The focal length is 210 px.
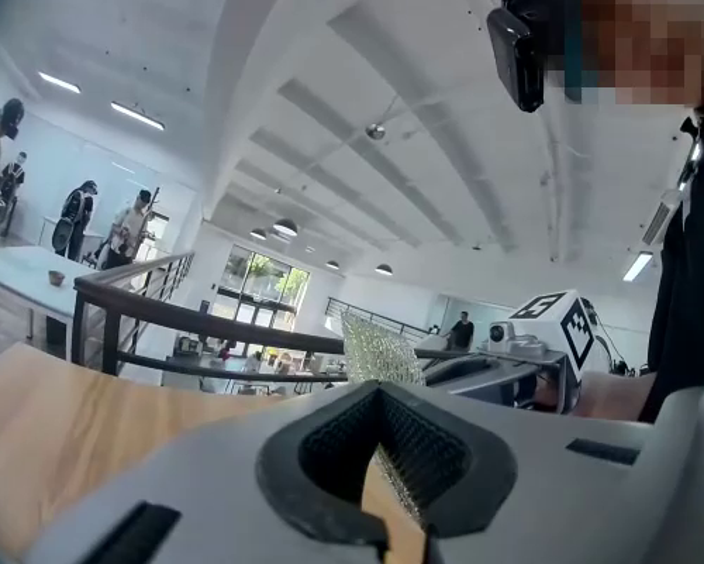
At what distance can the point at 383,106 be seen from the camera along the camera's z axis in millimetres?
2362

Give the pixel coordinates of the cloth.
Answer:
[379, 354]

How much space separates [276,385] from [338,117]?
22.441 feet

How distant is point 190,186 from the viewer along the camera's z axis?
163.57 inches

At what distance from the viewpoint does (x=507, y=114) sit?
1632 millimetres

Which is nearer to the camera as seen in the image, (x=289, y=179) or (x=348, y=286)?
(x=289, y=179)

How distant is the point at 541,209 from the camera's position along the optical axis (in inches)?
107.66

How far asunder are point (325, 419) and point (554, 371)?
6.52 inches

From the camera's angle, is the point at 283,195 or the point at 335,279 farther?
the point at 335,279

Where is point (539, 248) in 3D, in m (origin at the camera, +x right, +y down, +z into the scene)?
(4.341, -0.791, 3.815)

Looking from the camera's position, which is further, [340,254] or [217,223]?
[340,254]

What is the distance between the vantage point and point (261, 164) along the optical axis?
4611mm

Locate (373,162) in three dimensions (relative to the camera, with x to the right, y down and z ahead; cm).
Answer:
(35.5, -215.7, 354.1)

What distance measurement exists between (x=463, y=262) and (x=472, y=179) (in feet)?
9.726

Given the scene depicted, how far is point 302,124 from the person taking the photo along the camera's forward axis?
3.174 meters

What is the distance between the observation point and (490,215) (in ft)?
11.679

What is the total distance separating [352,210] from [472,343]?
490.2 cm

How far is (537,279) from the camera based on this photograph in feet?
13.130
